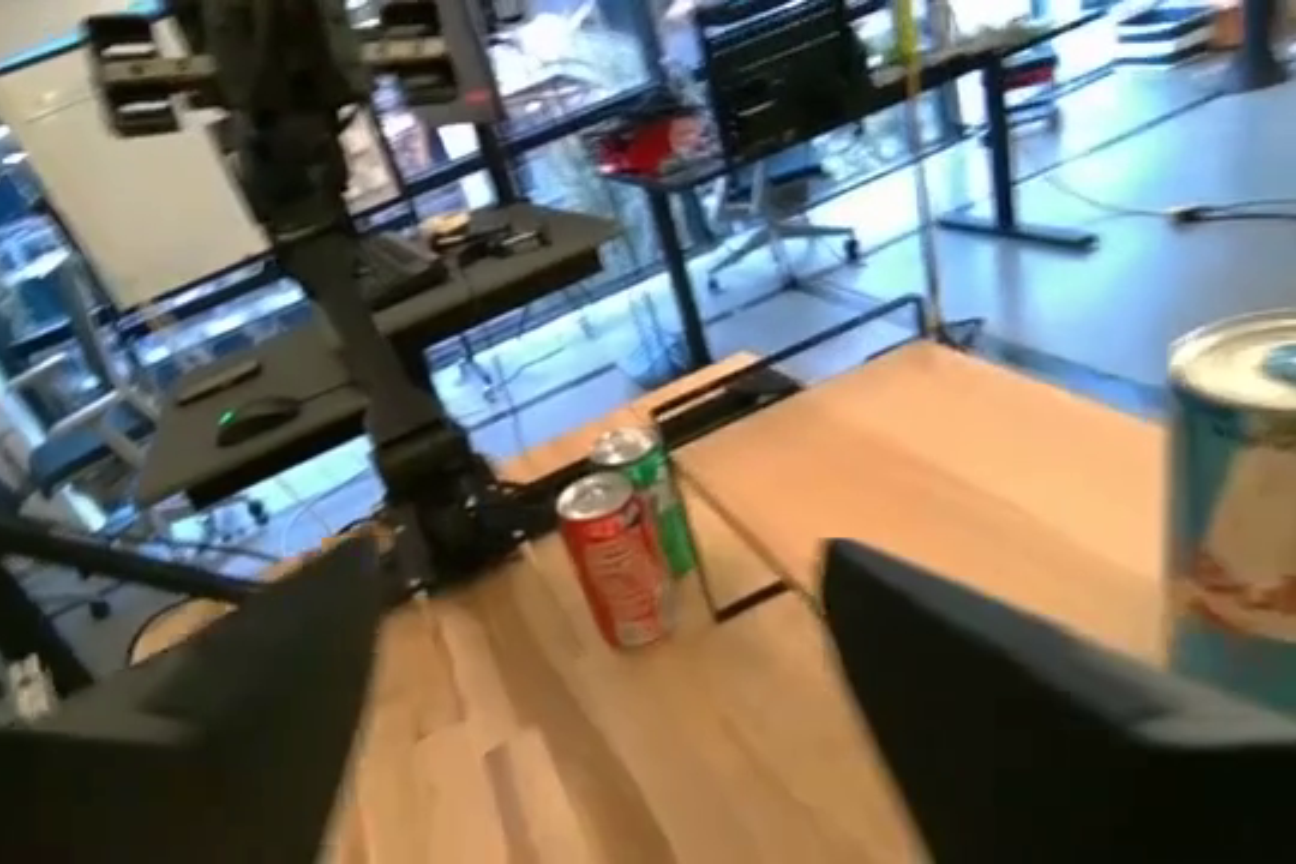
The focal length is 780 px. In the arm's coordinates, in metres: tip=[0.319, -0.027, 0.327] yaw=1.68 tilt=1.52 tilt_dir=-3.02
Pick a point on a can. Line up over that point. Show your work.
Can: pixel (606, 529)
Going straight down, the gripper lands: below the picture
Offset right in the picture ~ -0.042 m
Offset up in the picture ~ 0.365 m
Picture right, in the arm's axes = (cos(yaw), sin(yaw)) = (cos(1.68), sin(1.68)) = (-0.109, 0.994)
Picture up, in the arm's axes = (-sin(yaw), cos(yaw)) = (-0.994, -0.109)
Move = offset right * picture right + offset up * picture up = -0.042 * (-0.109, 0.994) + 0.365 * (-0.994, -0.109) = (-0.358, -0.082) m
New position = tip + move = (0.319, -0.027) + (-0.358, -0.082) = (-0.039, -0.109) m
Length of the move = sqrt((-0.358)**2 + (-0.082)**2) = 0.367 m
Lined up before moving (within 0.02 m)? 0.367 >= 0.02, so no
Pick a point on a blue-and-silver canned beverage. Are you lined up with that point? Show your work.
Blue-and-silver canned beverage: pixel (1234, 483)
Going straight down, the gripper lands: below the picture
Offset right in the picture ~ 0.139 m
Offset up in the picture ~ 0.073 m
Picture right, in the arm's axes = (cos(yaw), sin(yaw)) = (cos(1.68), sin(1.68)) = (-0.109, 0.994)
Picture up, in the arm's axes = (-sin(yaw), cos(yaw)) = (-0.994, -0.109)
Move = offset right * picture right + offset up * picture up = 0.139 * (-0.109, 0.994) + 0.073 * (-0.994, -0.109) = (-0.088, 0.130) m
New position = tip + move = (0.319, -0.027) + (-0.088, 0.130) = (0.231, 0.103) m
Length of the move = sqrt((-0.088)**2 + 0.130**2) = 0.157 m
Lined up (within 0.02 m)? 0.157 >= 0.02, so no
